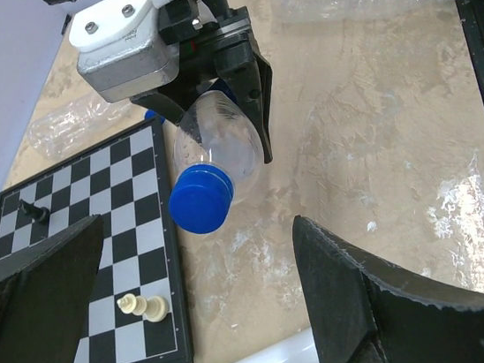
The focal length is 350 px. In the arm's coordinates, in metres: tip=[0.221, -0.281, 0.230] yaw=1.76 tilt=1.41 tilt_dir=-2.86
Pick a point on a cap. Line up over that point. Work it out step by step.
Cap: at (203, 192)
Spot straight below the gripper: (312, 305)
Error right in the image ≈ 0.000 m
Error up in the image ≈ 0.019 m
Image right, in the arm's axes = (cos(yaw), sin(yaw)) = (cos(1.76), sin(1.76)) = (-0.188, 0.982)
Image up, in the arm's axes = (-sin(yaw), cos(yaw)) = (-0.982, -0.188)
Move = error right × image right + error up × image up = 0.000 × (-0.188, 0.982) + 0.019 × (-0.982, -0.188) = (-0.019, -0.004) m
New position = tip + move = (0.221, -0.281) + (-0.019, -0.004) = (0.202, -0.285) m
Distance to move = √((-0.019)² + (-0.004)²) = 0.019 m
Lined up to begin with (within 0.02 m)? 0.019 < 0.02, so yes
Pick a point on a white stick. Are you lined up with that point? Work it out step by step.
White stick: at (291, 359)
Spot straight below the gripper: (312, 305)
Error right in the image ≈ -0.017 m
Error up in the image ≈ -0.045 m
Image right, in the arm's axes = (cos(yaw), sin(yaw)) = (cos(1.76), sin(1.76)) = (-0.188, 0.982)
Image up, in the arm's axes = (-sin(yaw), cos(yaw)) = (-0.982, -0.188)
Move = error right × image right + error up × image up = -0.017 × (-0.188, 0.982) + (-0.045) × (-0.982, -0.188) = (0.047, -0.008) m
New position = tip + move = (0.221, -0.281) + (0.047, -0.008) = (0.268, -0.289) m
Distance to move = √(0.047² + (-0.008)²) = 0.048 m
Lined up (within 0.02 m)? 0.048 ≥ 0.02, so no
